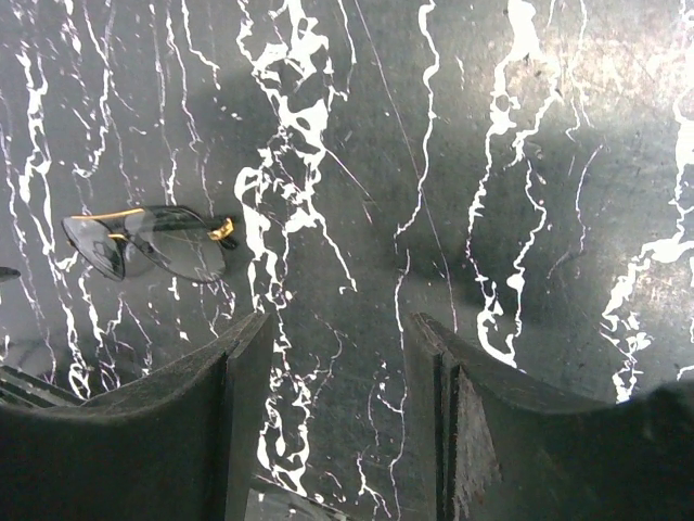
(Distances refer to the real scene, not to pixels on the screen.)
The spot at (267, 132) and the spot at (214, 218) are 6.4 centimeters apart.
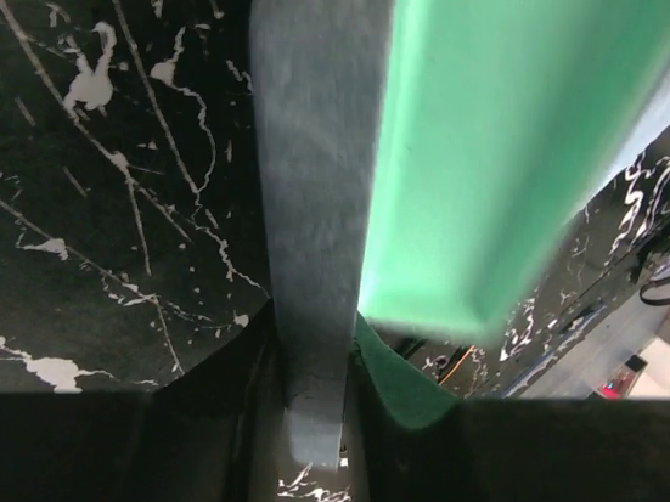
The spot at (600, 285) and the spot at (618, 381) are 59.9 centimeters apart.
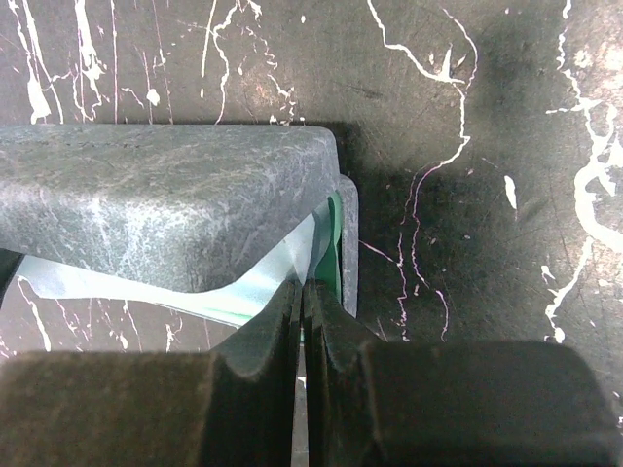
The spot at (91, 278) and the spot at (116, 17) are 11.9 centimeters apart.
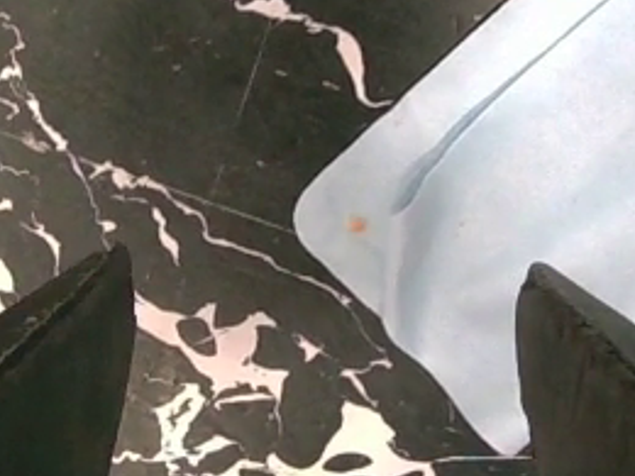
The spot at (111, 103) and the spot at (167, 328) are 4.8 centimeters apart.
